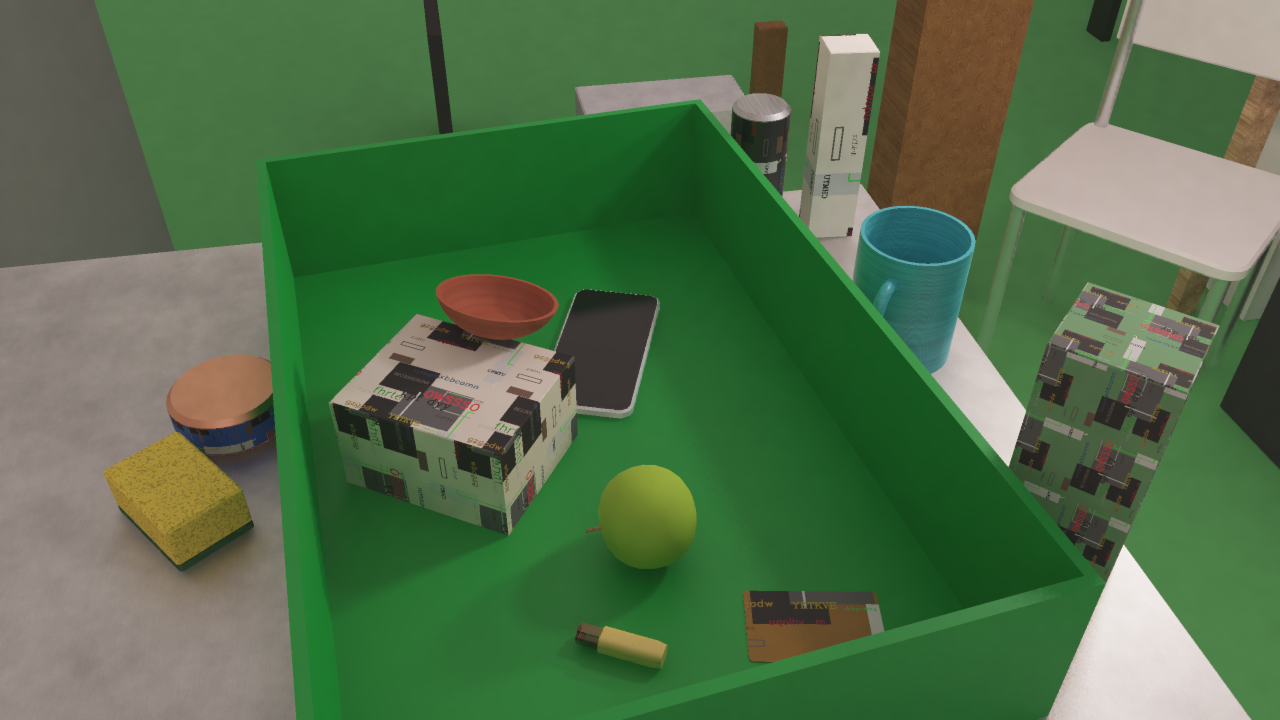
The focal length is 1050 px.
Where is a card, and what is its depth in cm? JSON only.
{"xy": [806, 621], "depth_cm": 66.1}
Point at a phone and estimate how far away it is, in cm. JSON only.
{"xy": [608, 348], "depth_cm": 86.4}
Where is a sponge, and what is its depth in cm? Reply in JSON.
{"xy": [179, 500], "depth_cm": 69.1}
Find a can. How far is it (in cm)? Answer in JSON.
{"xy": [224, 404], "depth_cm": 77.2}
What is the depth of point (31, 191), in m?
1.561
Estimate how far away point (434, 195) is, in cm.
95.1
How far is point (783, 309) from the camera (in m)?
0.865
